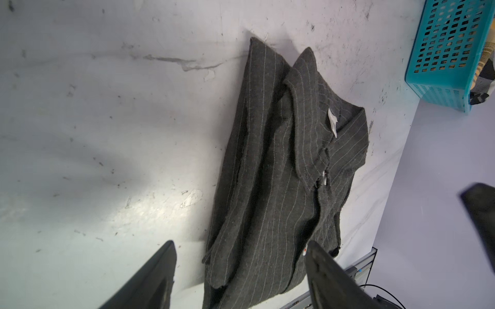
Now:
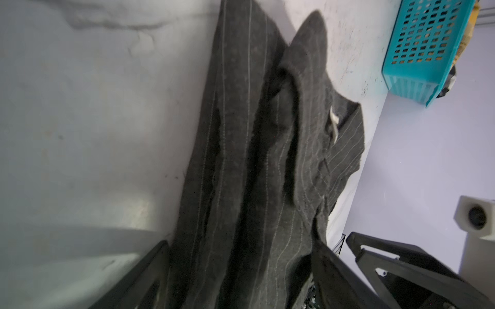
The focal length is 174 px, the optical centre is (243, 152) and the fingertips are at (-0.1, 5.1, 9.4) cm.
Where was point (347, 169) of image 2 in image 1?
[351, 161]
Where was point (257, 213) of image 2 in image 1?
[268, 169]
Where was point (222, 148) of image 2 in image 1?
[248, 128]
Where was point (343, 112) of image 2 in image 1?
[346, 114]
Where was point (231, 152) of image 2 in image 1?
[252, 129]
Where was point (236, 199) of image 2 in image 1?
[254, 156]
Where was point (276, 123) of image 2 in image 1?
[280, 115]
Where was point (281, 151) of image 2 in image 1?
[284, 133]
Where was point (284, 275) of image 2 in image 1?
[293, 233]
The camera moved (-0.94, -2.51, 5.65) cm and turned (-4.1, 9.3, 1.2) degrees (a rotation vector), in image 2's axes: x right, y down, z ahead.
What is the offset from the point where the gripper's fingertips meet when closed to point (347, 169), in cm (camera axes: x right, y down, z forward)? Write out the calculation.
In image 1: (351, 161)
Lens distortion: small
Without the rotation = (351, 161) rotated by (4.1, -9.3, -1.2) degrees = (315, 146)
Shift in x = 315 - 347 = -32 px
Pixels from centre = 315 - 243 = 72 px
Depth = (focal length * move right - pixels from centre * move ahead) / shift = (174 * (-0.94) - 72 * 5.65) / (-32) = (-163.56 - 406.8) / (-32) = -570.36 / (-32) = 17.8 cm
Right of the camera ~ 10.7 cm
Down from the camera ~ 1.6 cm
Offset = (right, down, depth) - fingertips = (10.7, 1.6, 17.8) - (-0.1, 5.1, 9.4) = (10.8, -3.5, 8.4) cm
Would the fingertips close on that exact spot? no
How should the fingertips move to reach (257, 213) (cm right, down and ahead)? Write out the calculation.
In image 1: (268, 169)
Lens distortion: small
Without the rotation = (268, 169) rotated by (4.1, -9.3, -1.2) degrees = (240, 156)
Shift in y = 156 - 213 = -57 px
Pixels from centre = 156 - 152 = 4 px
Depth = (focal length * move down - pixels from centre * move ahead) / shift = (174 * (-2.51) - 4 * 5.65) / (-57) = (-436.74 - 22.6) / (-57) = -459.34 / (-57) = 8.1 cm
Right of the camera ~ 0.7 cm
Down from the camera ~ 2.6 cm
Offset = (right, down, depth) - fingertips = (0.7, 2.6, 8.1) - (-0.1, 5.1, 9.4) = (0.8, -2.5, -1.3) cm
Would the fingertips close on that exact spot? no
